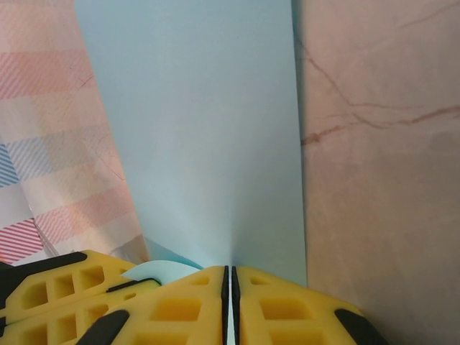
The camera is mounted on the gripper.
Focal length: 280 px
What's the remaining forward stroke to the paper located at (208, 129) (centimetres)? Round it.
Still 1 cm.
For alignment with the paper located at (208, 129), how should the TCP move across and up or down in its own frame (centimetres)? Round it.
Move 1 cm to the left and 5 cm up.
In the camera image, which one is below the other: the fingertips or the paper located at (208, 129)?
The fingertips appear below the paper located at (208, 129) in the camera image.
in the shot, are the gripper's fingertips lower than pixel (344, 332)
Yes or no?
No.
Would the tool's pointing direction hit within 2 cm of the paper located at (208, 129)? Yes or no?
No
